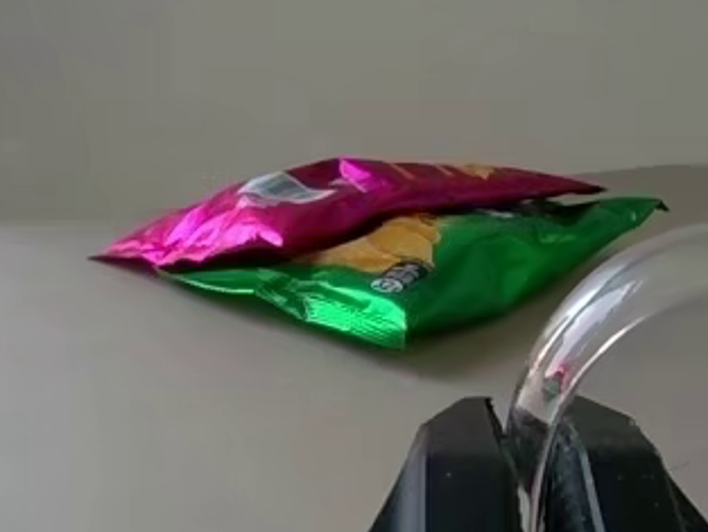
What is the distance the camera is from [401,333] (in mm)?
312

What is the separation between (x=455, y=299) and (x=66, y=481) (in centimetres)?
15.8

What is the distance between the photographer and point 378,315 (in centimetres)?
31.9

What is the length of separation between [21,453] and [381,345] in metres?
0.135

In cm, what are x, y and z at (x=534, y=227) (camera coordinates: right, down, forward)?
(8.1, -1.7, 39.5)

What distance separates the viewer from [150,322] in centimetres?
35.8

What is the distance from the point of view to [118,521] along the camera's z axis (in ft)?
0.710

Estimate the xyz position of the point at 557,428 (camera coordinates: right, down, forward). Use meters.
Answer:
(0.019, 0.015, 0.082)

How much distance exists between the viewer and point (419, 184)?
0.404 metres

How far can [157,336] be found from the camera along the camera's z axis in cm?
34.3

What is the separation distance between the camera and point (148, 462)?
244mm

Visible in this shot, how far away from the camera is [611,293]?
88 millimetres

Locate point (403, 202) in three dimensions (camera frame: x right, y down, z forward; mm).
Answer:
(22, -27, 391)

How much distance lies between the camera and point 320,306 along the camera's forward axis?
0.340m
